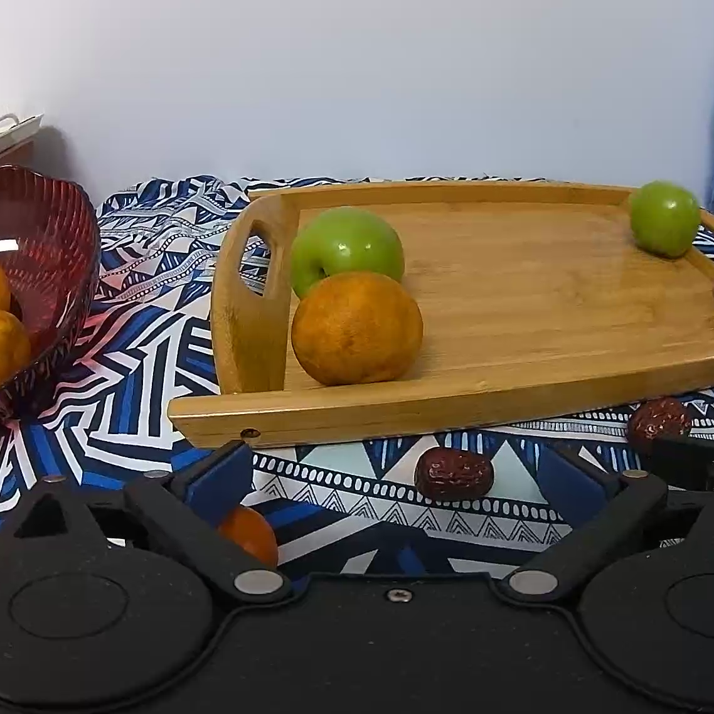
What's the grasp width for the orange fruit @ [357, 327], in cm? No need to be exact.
5
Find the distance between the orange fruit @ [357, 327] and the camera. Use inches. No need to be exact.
6
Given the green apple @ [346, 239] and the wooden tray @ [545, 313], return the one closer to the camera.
green apple
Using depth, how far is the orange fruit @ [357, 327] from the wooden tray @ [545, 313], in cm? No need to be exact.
13
